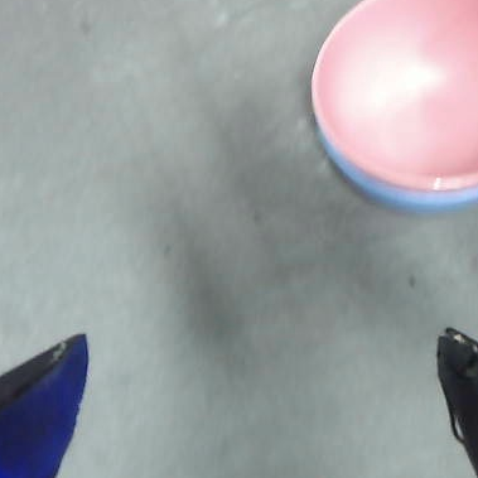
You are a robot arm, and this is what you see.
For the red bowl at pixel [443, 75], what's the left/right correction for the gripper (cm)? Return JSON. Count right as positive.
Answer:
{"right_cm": 13.3}
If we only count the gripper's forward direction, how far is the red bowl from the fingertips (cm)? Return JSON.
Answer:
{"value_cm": 32.5}
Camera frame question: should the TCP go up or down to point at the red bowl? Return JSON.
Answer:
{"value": "up"}
